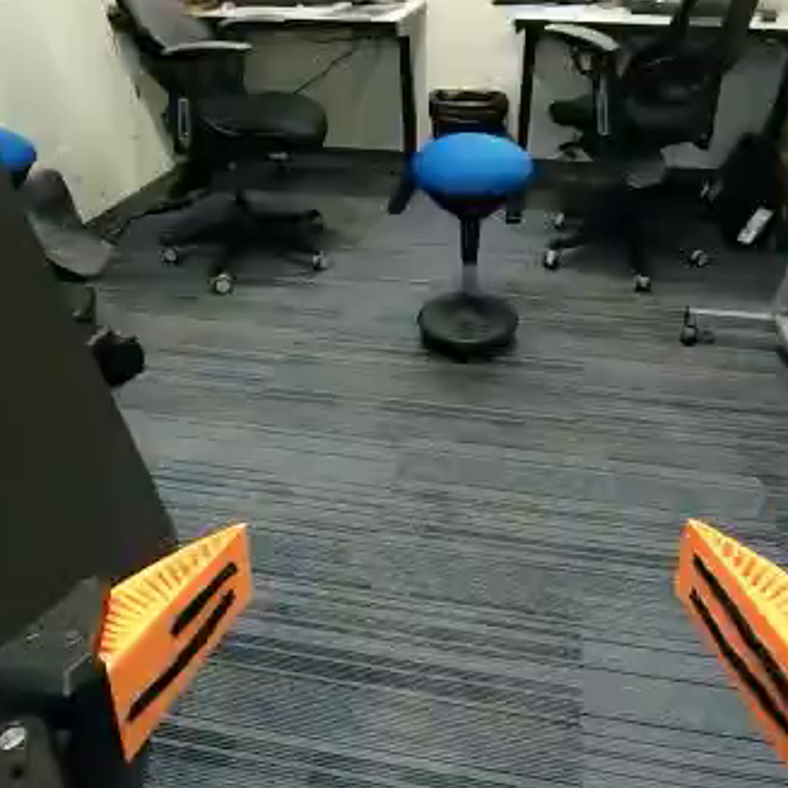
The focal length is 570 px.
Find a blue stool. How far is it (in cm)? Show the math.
Pixel: (468, 177)
Edges: (472, 133), (472, 357)
Apparent size = 357 - 133 = 224 px
True size ≈ 61.0 cm
Distance from the camera = focal length · true size / apparent size = 570 · 61.0 / 224 = 155.2 cm
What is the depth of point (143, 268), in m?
2.219
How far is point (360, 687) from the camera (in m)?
1.031
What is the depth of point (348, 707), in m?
1.006
